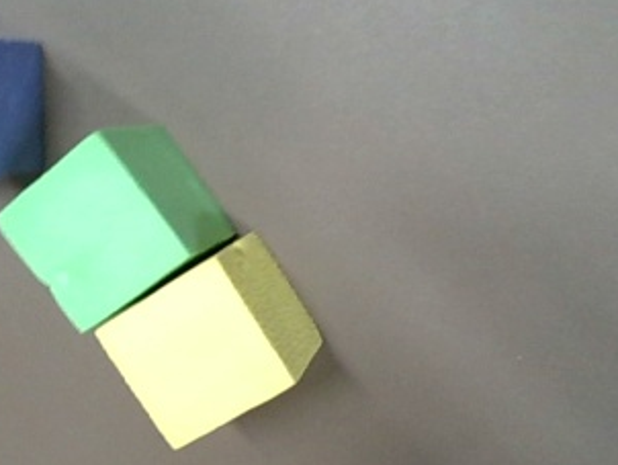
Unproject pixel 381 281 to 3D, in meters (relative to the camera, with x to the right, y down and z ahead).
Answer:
(0.032, 0.022, 0.350)

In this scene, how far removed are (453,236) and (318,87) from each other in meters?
0.085

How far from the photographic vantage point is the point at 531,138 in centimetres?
32.5

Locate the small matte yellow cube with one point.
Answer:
[205, 339]

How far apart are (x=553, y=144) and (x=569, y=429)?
0.124 metres

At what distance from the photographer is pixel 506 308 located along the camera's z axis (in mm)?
340

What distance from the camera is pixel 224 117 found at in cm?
35.3

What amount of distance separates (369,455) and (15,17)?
25.9 cm

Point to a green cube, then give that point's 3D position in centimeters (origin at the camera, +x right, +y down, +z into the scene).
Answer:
(113,224), at (-7.6, -0.3, 30.9)

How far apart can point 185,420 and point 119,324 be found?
47 mm

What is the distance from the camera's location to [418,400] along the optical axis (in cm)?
35.6

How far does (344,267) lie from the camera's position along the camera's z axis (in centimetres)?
35.3

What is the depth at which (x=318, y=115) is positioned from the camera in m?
0.343

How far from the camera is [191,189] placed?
0.347m

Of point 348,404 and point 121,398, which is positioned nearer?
point 348,404

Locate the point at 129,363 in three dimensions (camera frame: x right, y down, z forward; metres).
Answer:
(-0.073, 0.053, 0.319)

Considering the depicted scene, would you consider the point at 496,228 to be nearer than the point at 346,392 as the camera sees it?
Yes

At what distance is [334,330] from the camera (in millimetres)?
359

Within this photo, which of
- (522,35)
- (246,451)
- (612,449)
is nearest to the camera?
(522,35)
